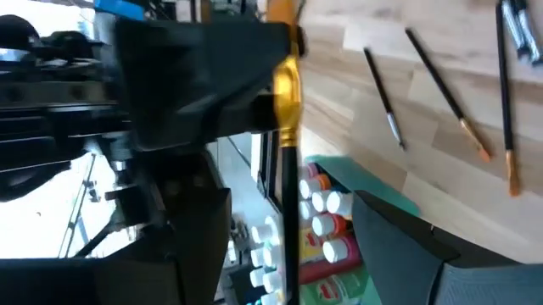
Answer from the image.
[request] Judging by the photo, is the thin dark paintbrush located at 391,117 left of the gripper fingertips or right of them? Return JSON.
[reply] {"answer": "right"}
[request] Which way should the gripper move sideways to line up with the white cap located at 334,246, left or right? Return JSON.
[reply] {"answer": "right"}
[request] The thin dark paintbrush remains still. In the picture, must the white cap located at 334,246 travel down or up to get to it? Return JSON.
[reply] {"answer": "up"}
